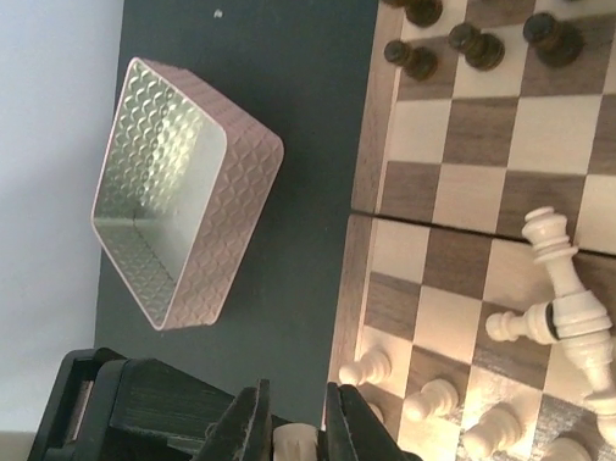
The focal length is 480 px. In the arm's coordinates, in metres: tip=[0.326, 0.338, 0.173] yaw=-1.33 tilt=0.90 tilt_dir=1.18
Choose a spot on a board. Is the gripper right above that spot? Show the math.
Board: at (465, 150)
Where the gripper would land: (529, 338)
Gap right in the picture ≈ -0.031 m
Gap up in the picture ≈ 0.079 m
Picture right, in the arm's axes = (cos(yaw), sin(yaw)) = (cos(-1.33), sin(-1.33)) = (0.238, -0.971)
Picture up, in the arm's axes = (-sin(yaw), cos(yaw)) = (0.971, 0.238)
Move = gap right * picture right + gap up * picture up = -0.031 * (0.238, -0.971) + 0.079 * (0.971, 0.238) = (0.069, 0.049) m
New position = tip + move = (0.326, 0.338) + (0.069, 0.049) = (0.395, 0.387) m
Distance to move = sqrt(0.069^2 + 0.049^2) = 0.085 m
Lined up (within 0.02 m)? 0.085 >= 0.02, so no
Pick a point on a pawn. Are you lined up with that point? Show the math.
Pawn: at (556, 40)
Where the gripper would land: (529, 338)
Gap right in the picture ≈ 0.012 m
Gap up in the picture ≈ 0.109 m
Picture right, in the arm's axes = (cos(yaw), sin(yaw)) = (cos(-1.33), sin(-1.33)) = (0.238, -0.971)
Picture up, in the arm's axes = (-sin(yaw), cos(yaw)) = (0.971, 0.238)
Move = gap right * picture right + gap up * picture up = 0.012 * (0.238, -0.971) + 0.109 * (0.971, 0.238) = (0.109, 0.014) m
New position = tip + move = (0.326, 0.338) + (0.109, 0.014) = (0.435, 0.352) m
Distance to move = sqrt(0.109^2 + 0.014^2) = 0.110 m
Lined up (within 0.02 m)? 0.110 >= 0.02, so no
